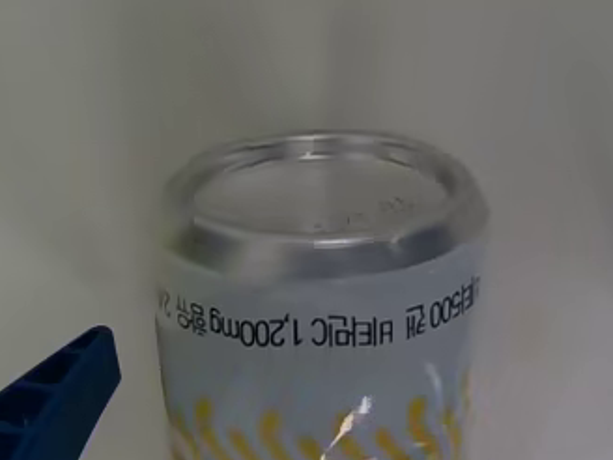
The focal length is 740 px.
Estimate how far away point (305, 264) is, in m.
0.095
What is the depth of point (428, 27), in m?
0.128
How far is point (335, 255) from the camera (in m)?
0.095
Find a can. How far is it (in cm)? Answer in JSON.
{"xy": [314, 343], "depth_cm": 9.6}
